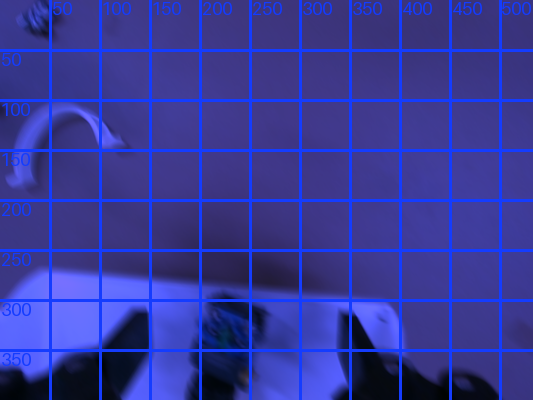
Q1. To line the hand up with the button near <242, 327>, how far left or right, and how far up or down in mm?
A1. Correction is 5 millimeters left and 17 millimeters down.

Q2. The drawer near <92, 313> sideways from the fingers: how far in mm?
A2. Something like 122 millimeters left.

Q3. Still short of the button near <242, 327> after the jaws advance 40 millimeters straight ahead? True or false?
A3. False

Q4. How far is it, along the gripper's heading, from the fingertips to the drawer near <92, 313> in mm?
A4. 76 millimeters from the fingertips.

